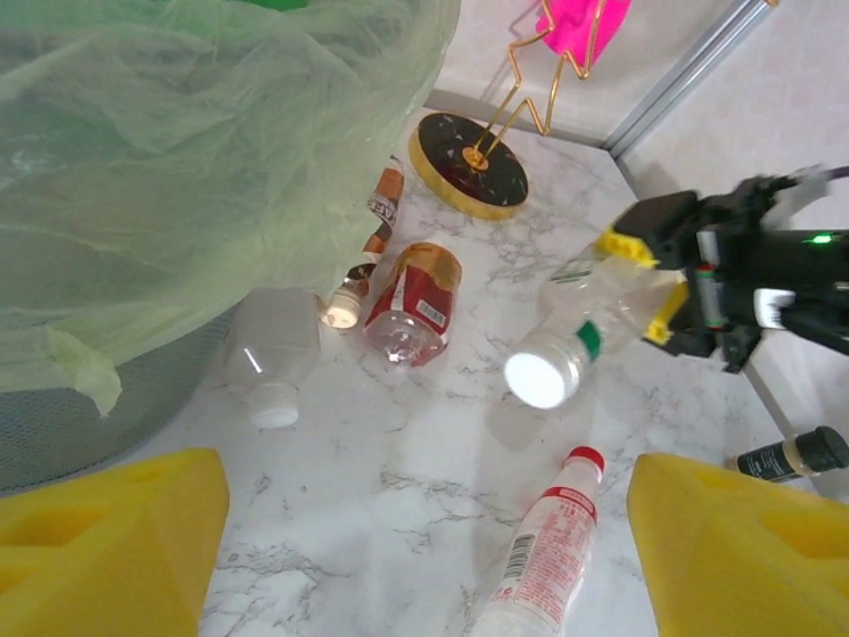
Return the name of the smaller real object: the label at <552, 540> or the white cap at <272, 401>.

the white cap

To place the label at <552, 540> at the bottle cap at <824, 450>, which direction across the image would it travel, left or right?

right

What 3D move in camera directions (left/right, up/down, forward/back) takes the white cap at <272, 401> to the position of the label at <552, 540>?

0.178 m right, 0.097 m down, 0.026 m forward

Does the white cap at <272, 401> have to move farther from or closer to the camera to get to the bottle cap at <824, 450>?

farther

